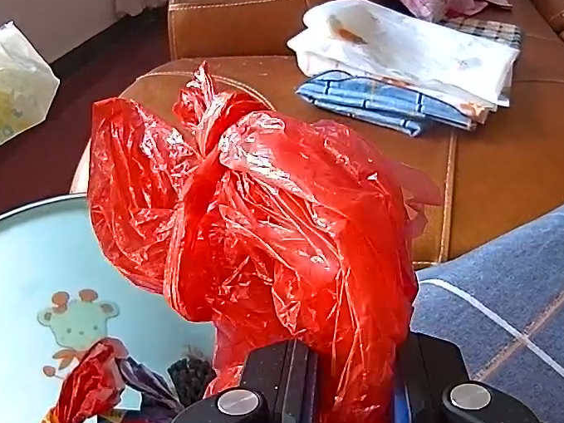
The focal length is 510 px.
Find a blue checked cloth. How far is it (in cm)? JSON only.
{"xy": [408, 111], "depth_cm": 78.5}
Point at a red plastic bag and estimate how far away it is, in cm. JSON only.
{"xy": [274, 227], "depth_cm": 10.3}
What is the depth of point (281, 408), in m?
0.076
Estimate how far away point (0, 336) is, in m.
0.270
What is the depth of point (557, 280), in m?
0.217
